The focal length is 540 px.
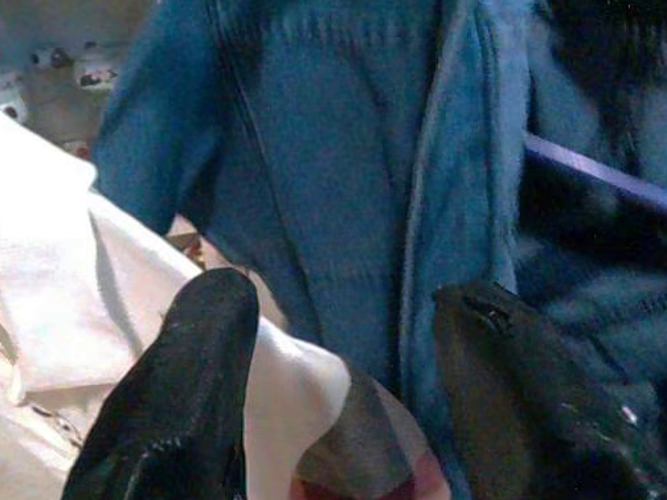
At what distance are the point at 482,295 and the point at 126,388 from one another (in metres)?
0.056

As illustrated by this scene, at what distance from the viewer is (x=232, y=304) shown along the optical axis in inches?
3.44

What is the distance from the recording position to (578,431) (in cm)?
6.2

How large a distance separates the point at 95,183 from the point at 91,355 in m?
0.056

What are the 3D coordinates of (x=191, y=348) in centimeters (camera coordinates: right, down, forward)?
(-1.9, 1.4, 7.2)

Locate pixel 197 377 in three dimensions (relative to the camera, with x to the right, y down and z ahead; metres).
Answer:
(-0.017, 0.016, 0.067)

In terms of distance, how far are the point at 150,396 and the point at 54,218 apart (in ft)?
0.336

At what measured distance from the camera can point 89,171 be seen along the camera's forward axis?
0.140 meters

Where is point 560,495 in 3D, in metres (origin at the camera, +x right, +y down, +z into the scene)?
(0.026, 0.028, 0.063)

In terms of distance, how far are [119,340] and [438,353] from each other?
0.348 feet

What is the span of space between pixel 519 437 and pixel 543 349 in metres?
0.012

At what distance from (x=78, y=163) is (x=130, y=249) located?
0.026 metres

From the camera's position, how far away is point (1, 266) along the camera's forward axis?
0.148 metres

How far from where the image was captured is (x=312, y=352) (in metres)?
0.148

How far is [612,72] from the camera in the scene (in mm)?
216

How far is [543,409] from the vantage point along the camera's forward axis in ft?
0.216

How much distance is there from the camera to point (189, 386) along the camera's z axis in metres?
0.066

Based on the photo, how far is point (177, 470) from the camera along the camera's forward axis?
2.35 inches
